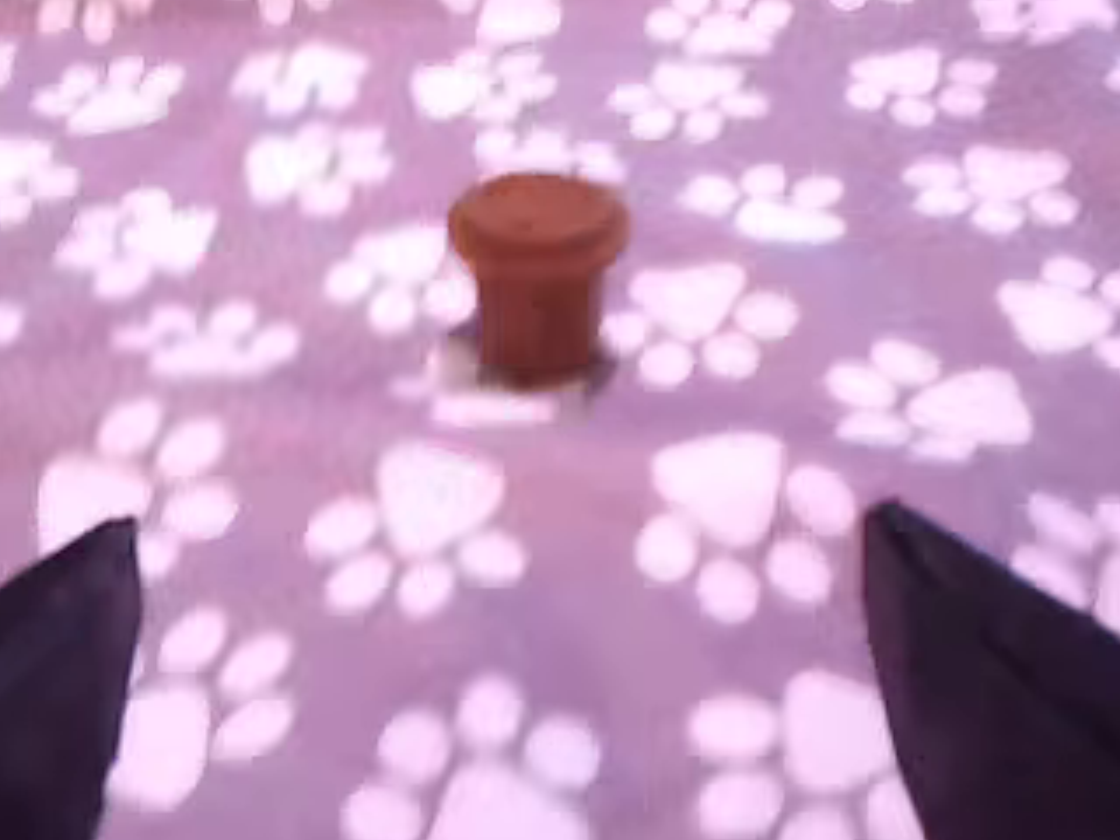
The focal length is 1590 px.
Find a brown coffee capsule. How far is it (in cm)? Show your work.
Position in the image: (540, 239)
Edges: (498, 376), (553, 177)
Apparent span = √((553 − 498)² + (376 − 177)²) = 206 px
Physical span ≈ 3.6 cm
Distance from the camera = focal length × physical span / apparent span = 1590 × 3.6 / 206 = 27.8 cm
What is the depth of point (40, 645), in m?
0.109
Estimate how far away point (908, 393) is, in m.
0.262
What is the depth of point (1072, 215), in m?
0.301
